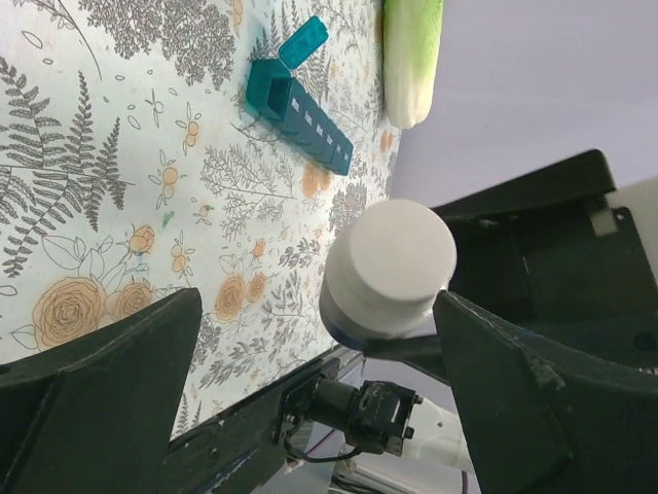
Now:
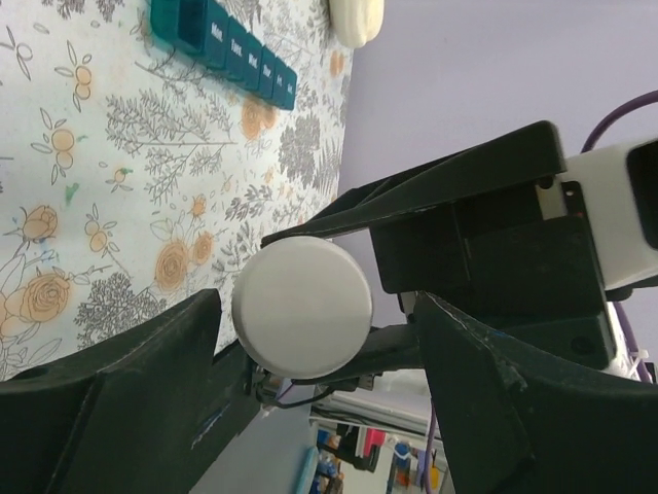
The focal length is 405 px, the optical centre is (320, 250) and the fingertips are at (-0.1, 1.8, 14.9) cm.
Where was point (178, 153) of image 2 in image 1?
[249, 200]
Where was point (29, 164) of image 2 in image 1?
[144, 190]
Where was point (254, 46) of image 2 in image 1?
[322, 119]
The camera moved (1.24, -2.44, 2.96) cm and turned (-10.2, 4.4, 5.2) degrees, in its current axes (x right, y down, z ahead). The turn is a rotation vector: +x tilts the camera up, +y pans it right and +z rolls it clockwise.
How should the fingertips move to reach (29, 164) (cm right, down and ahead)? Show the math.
Same point in image 1: (144, 190)
Lens distortion: small
Without the rotation = (144, 190) rotated by (10.2, -4.4, -5.2) degrees = (89, 129)
Disparity in x = 89 - 29 = 60 px
Pixels from centre = 89 - 320 = -231 px
Depth = (focal length · move right - pixels from centre · move ahead) / disparity = (405 · 1.24 - (-231) · 2.96) / 60 = (502.2 - (-683.76)) / 60 = 1185.96 / 60 = 19.8 cm
Right of the camera ≈ -14.5 cm
Down from the camera ≈ -4.3 cm
Offset = (right, down, depth) - fingertips = (-14.5, -4.3, 19.8) - (-0.1, 1.8, 14.9) = (-14.4, -6.1, 4.9) cm
Between the fingers? no
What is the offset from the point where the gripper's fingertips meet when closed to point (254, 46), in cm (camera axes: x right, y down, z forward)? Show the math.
Same point in image 1: (322, 119)
Lens distortion: small
Without the rotation = (322, 119) rotated by (10.2, -4.4, -5.2) degrees = (273, 35)
Disparity in x = 273 - 254 = 19 px
Pixels from centre = 273 - 320 = -47 px
Depth = (focal length · move right - pixels from centre · move ahead) / disparity = (405 · 1.24 - (-47) · 2.96) / 19 = (502.2 - (-139.12)) / 19 = 641.32 / 19 = 33.8 cm
Right of the camera ≈ -5.6 cm
Down from the camera ≈ -17.2 cm
Offset = (right, down, depth) - fingertips = (-5.6, -17.2, 33.8) - (-0.1, 1.8, 14.9) = (-5.5, -19.0, 18.9) cm
Between the fingers? no
